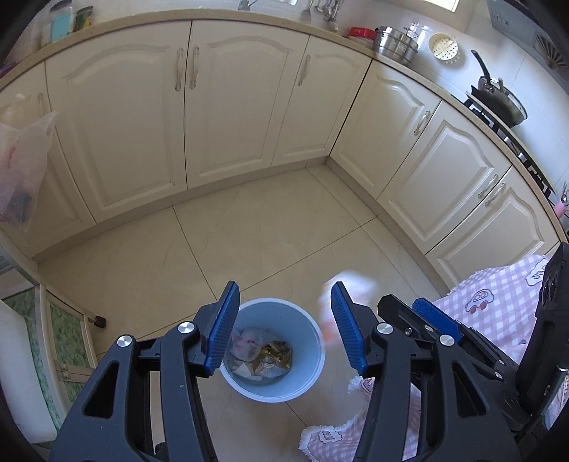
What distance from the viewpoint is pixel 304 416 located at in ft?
1.73

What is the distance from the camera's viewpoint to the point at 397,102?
80.0 cm

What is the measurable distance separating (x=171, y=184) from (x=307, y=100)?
671mm

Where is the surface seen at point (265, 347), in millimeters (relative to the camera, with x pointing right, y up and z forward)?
(-56, -345, 589)

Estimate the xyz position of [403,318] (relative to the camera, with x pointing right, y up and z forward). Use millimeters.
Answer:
(74, -54, 115)

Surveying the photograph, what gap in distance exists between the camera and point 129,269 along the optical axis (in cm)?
67.3

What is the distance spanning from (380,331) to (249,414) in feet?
2.30

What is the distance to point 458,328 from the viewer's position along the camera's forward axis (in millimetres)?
122

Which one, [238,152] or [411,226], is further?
[411,226]

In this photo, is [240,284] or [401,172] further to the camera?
[401,172]

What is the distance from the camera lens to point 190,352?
64 mm

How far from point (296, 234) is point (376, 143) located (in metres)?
0.63

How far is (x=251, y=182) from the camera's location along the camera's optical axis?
1.08 m

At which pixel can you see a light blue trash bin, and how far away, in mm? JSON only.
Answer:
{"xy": [313, 377], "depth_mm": 404}

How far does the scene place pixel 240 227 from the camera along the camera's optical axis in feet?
2.99

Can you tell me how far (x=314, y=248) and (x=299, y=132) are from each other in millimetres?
554

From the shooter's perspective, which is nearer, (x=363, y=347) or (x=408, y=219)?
(x=363, y=347)

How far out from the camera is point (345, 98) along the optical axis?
0.93 meters
